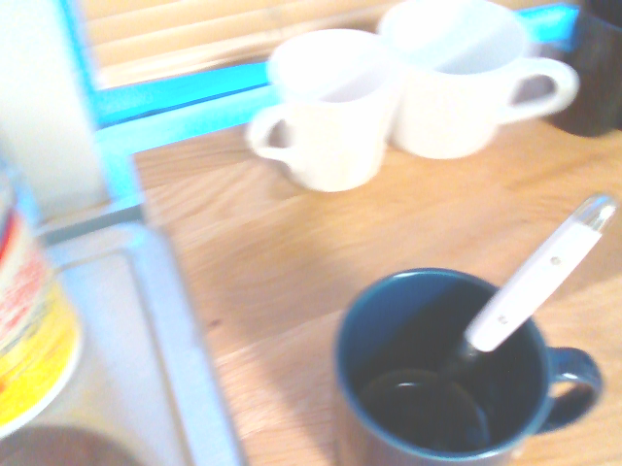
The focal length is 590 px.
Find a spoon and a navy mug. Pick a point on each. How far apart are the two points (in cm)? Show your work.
Spoon: at (540, 282), depth: about 22.2 cm
Navy mug: at (437, 379), depth: about 29.2 cm
Offset in the image plane: about 5.9 cm
Depth offset = 29.2 - 22.2 = 7.0 cm
Total distance = sqrt(offset in the image plane^2 + depth offset^2) = sqrt(5.9^2 + 7.0^2) = 9.2 cm
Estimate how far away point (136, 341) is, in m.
0.34
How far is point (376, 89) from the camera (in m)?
0.40
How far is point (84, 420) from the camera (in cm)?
30.9
